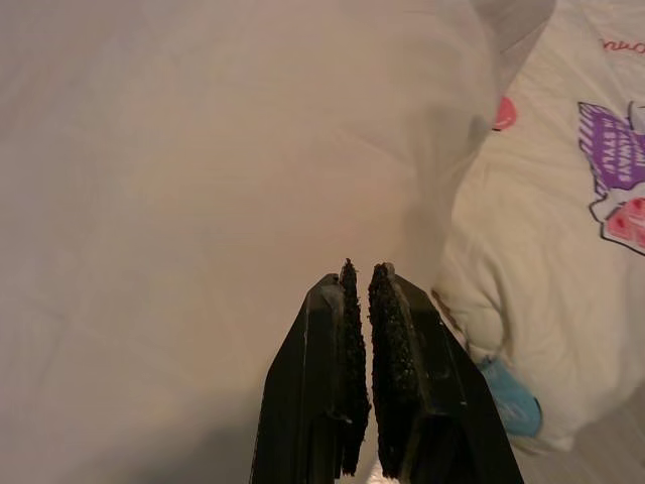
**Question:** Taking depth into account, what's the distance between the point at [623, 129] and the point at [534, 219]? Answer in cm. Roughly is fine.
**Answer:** 18cm.

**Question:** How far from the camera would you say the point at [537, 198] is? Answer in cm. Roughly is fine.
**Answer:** 39cm.

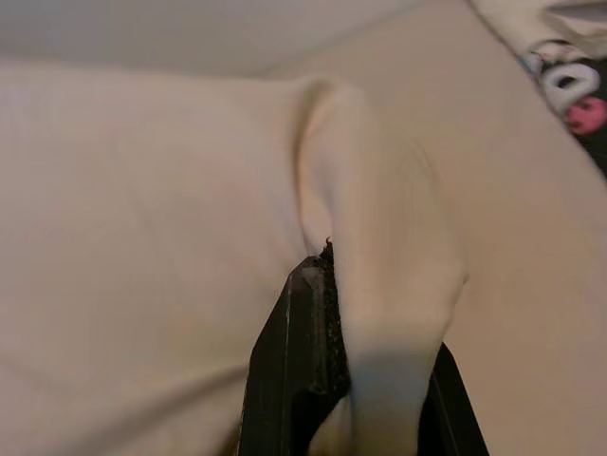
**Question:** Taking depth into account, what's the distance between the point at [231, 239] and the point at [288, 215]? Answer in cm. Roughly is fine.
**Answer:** 2cm.

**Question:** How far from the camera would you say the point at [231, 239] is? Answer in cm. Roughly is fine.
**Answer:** 12cm.

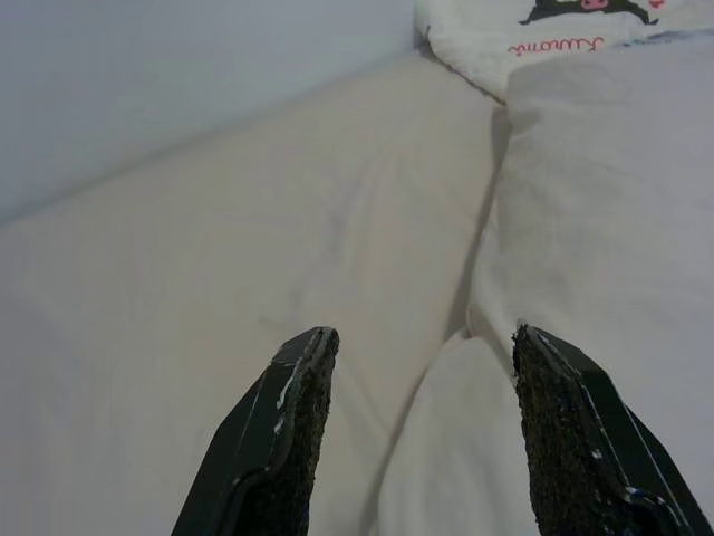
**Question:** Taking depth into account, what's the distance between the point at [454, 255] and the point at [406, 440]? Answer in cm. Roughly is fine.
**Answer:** 25cm.

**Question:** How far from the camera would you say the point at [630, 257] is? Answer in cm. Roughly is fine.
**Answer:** 30cm.

